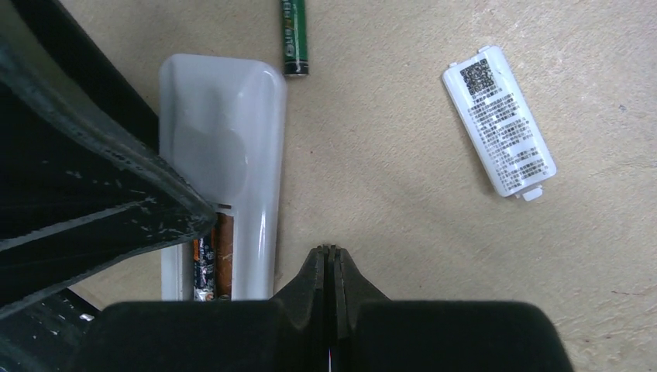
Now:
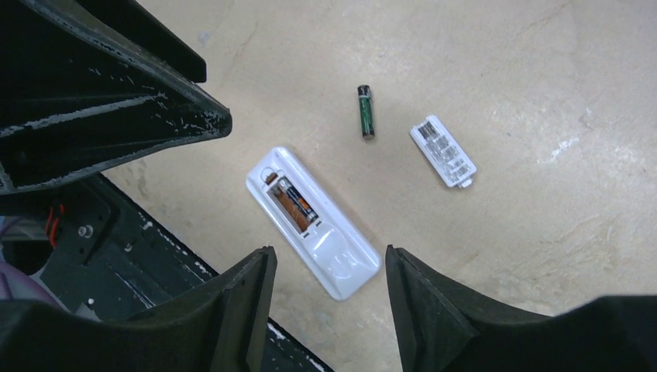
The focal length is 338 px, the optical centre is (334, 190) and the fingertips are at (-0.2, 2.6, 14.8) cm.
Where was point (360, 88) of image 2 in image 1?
out of view
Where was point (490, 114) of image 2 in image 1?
[602, 61]
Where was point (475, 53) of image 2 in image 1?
out of view
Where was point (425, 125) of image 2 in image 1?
[476, 66]
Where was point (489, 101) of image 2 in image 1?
[608, 32]
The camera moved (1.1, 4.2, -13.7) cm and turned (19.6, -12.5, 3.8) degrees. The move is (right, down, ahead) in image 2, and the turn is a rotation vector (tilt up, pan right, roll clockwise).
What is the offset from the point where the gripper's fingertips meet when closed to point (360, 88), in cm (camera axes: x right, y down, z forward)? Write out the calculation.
In image 1: out of view, so can't triangulate
Estimated depth ≈ 27.3 cm
Right of the camera = (x - centre x) × depth / focal length = (360 - 334) × 27.3 / 338 = 2.1 cm
Down from the camera = (y - centre y) × depth / focal length = (88 - 190) × 27.3 / 338 = -8.2 cm
Offset = (right, down, depth) - fingertips = (2.1, -8.2, 27.3) - (-0.2, 2.6, 14.8) = (2.3, -10.8, 12.5) cm
Between the fingers? no
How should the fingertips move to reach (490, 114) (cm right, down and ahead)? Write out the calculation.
In image 1: (602, 61)
Lens distortion: small
Without the rotation = (602, 61) rotated by (-19.6, 12.5, -3.8) degrees = (709, 147)
Disparity in x = 709 - 490 = 219 px
Pixels from centre = 709 - 334 = 375 px
Depth = (focal length × move right - pixels from centre × move ahead) / disparity = (338 × 1.1 - 375 × (-13.7)) / 219 = (371.8 - (-5137.5)) / 219 = 5509.3 / 219 = 25.2 cm
Right of the camera ≈ 11.7 cm
Down from the camera ≈ -5.8 cm
Offset = (right, down, depth) - fingertips = (11.7, -5.8, 25.2) - (-0.2, 2.6, 14.8) = (11.9, -8.4, 10.4) cm
Between the fingers? no
